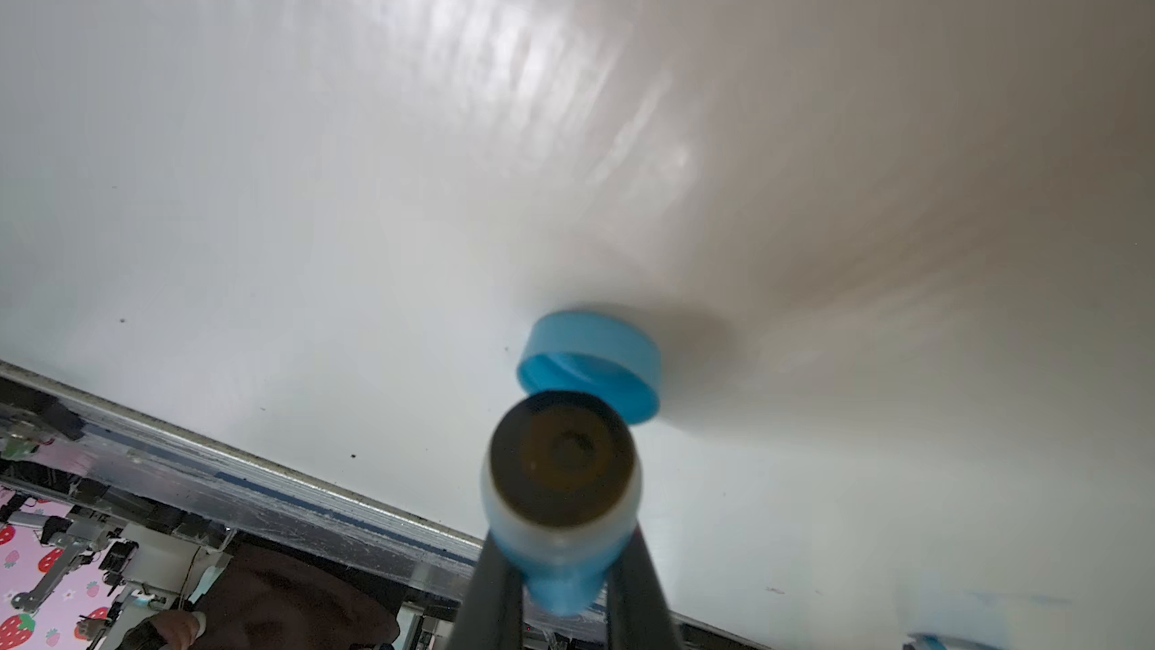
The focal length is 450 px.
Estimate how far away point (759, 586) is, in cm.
19.2
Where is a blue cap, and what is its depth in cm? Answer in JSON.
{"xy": [588, 370], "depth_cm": 7.3}
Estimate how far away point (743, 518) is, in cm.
13.5
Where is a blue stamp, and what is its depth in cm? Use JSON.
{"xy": [565, 458], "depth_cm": 6.6}
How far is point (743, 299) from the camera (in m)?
0.066
